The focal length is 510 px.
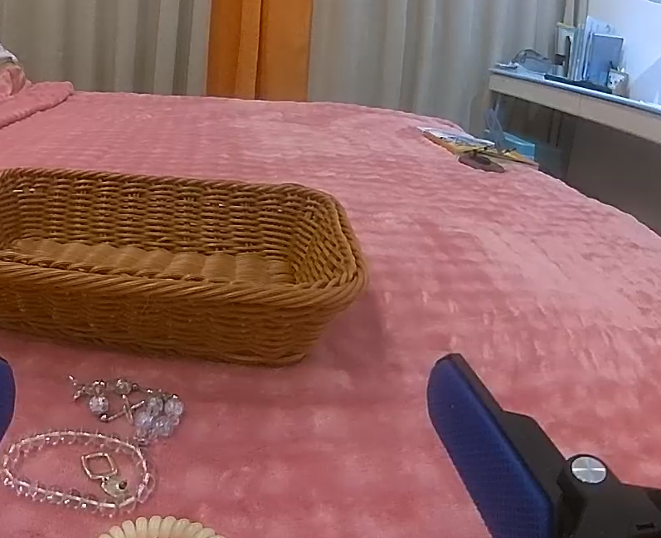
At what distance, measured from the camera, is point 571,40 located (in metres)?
2.017

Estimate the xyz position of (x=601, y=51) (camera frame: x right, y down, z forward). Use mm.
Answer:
(1249, -893, 1889)

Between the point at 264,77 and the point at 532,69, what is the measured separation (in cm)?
116.0

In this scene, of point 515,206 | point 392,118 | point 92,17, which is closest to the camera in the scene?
point 515,206

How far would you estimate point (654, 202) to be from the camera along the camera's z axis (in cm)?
167.8

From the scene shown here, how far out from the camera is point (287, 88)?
204.3 cm

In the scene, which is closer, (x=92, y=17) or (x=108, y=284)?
(x=108, y=284)

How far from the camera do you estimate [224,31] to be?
1890 mm

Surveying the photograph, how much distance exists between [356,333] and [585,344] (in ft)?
0.603

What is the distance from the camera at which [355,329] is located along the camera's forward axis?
0.343 meters

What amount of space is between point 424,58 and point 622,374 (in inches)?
79.32

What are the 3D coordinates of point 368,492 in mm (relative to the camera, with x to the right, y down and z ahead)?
(20, 99, 213)

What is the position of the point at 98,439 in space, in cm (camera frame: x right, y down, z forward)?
(-10.4, 8.2, 21.2)

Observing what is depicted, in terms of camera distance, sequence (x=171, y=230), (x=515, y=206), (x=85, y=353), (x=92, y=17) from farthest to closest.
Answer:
(x=92, y=17), (x=515, y=206), (x=171, y=230), (x=85, y=353)

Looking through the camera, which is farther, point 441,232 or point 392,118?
point 392,118

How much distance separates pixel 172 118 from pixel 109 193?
713mm

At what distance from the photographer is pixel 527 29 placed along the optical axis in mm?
2096

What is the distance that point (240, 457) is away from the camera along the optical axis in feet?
0.732

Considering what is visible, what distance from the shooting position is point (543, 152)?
1.972 m

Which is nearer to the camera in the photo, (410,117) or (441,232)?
(441,232)

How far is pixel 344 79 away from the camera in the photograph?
2.074 metres

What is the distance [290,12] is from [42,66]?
3.550 feet

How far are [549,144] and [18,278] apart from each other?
98.94 inches
